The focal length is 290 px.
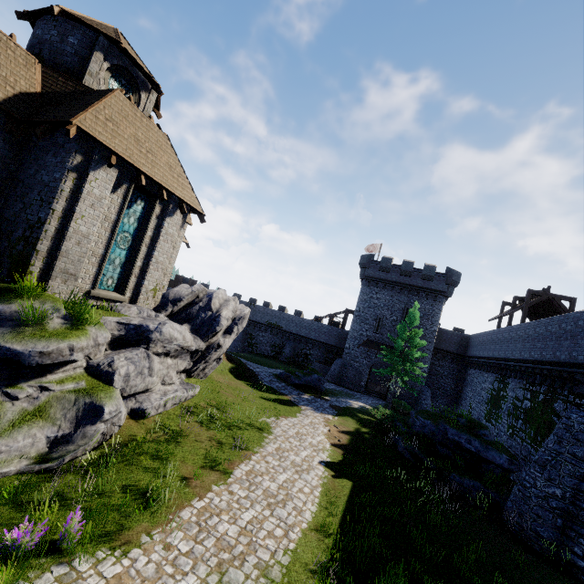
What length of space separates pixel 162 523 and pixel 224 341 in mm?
10036

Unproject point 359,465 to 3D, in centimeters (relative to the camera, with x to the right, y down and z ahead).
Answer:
(338, 866, 1454)

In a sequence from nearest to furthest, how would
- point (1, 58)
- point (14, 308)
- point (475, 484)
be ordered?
point (14, 308) < point (1, 58) < point (475, 484)

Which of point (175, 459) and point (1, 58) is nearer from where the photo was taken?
point (175, 459)

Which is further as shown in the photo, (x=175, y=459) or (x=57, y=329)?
(x=175, y=459)

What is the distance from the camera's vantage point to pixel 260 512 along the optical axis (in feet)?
28.8

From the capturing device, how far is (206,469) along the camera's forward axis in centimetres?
1002

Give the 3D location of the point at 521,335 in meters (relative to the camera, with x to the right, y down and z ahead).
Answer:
(15.69, 2.96, 19.97)

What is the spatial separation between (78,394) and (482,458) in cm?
1880

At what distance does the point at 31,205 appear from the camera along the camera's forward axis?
34.2ft

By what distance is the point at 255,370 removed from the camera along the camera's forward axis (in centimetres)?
2614

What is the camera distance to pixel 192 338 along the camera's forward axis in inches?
592

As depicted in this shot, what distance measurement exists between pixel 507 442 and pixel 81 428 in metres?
23.7

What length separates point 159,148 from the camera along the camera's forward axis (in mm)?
14102

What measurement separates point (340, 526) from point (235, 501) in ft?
11.6

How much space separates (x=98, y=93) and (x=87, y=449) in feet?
45.2

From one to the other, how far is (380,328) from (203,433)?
1120 inches

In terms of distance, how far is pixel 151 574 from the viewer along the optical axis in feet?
19.6

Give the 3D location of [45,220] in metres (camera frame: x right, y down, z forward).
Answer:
(-8.45, -2.45, 9.99)

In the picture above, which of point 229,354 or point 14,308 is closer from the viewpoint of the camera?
point 14,308

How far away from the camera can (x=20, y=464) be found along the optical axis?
24.5ft

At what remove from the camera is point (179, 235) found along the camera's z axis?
1548 cm

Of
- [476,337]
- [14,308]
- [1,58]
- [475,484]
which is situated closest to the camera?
[14,308]
